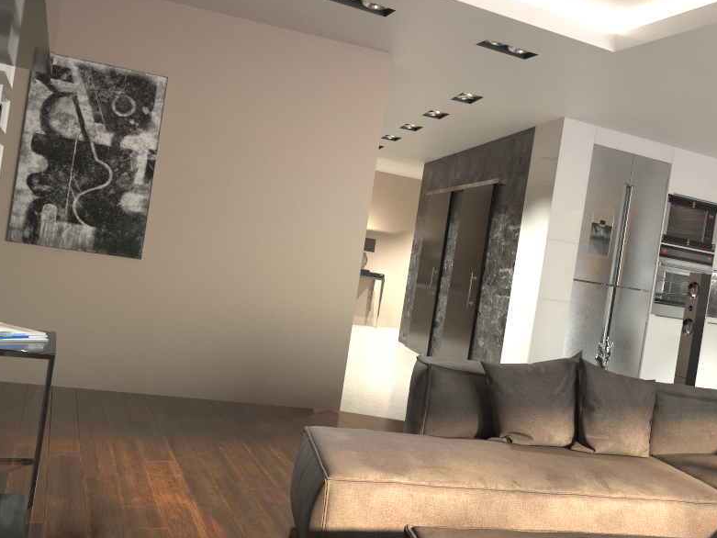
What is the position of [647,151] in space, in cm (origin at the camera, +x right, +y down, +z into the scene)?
(256, -105, 692)

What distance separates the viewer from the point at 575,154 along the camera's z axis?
6678 mm

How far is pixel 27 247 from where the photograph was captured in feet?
17.5

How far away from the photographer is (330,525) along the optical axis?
8.41 feet

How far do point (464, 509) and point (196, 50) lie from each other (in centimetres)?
383

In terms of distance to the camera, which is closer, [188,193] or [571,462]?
[571,462]

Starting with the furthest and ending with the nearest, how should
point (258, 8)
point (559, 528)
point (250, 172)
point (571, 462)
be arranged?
point (250, 172) > point (258, 8) > point (571, 462) > point (559, 528)

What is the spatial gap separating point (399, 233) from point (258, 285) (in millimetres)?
7954

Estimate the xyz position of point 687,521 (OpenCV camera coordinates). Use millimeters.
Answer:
(1174, 911, 2756)

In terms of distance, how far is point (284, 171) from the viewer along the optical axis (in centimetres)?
556

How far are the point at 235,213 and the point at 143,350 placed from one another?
105 centimetres

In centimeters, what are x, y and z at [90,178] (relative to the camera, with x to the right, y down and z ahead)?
(-163, -56, 535)

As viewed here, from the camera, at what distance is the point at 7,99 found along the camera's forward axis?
3.41 meters

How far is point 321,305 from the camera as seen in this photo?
5637mm

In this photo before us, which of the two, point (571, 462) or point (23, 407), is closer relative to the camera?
point (571, 462)

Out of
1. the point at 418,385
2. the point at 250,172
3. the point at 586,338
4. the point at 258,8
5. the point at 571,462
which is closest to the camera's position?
the point at 571,462

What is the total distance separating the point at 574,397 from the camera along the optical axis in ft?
10.8

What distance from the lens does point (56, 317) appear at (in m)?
5.38

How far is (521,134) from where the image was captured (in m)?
7.56

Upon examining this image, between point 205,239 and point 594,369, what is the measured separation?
9.97ft

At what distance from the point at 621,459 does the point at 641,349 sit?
13.8 ft

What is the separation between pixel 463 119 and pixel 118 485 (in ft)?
16.6
